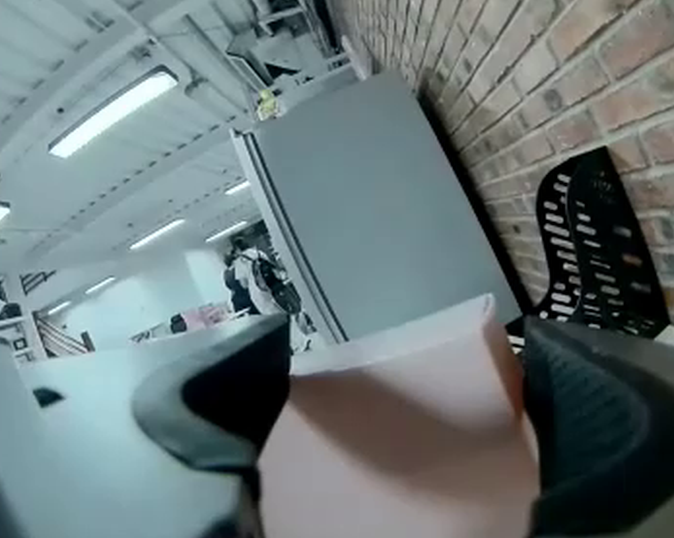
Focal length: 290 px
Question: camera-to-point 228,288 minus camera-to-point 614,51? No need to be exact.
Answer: Along the viewing axis, point 228,288 lies beyond point 614,51 by 16 feet.

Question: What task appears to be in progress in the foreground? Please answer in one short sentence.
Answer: A gripper is holding a pale pink object between its jaws.

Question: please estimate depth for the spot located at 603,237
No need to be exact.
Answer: The spot located at 603,237 sits 1 foot from the camera.

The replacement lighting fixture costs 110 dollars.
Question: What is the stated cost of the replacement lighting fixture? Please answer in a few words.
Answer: 110 dollars

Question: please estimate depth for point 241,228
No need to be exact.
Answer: The distance from the camera to point 241,228 is 16 feet.

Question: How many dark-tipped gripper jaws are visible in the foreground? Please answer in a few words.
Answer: Two jaws

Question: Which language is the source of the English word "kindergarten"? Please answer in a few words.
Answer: The German language

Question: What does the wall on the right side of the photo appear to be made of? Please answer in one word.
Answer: Brick

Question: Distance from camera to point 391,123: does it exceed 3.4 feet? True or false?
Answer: false

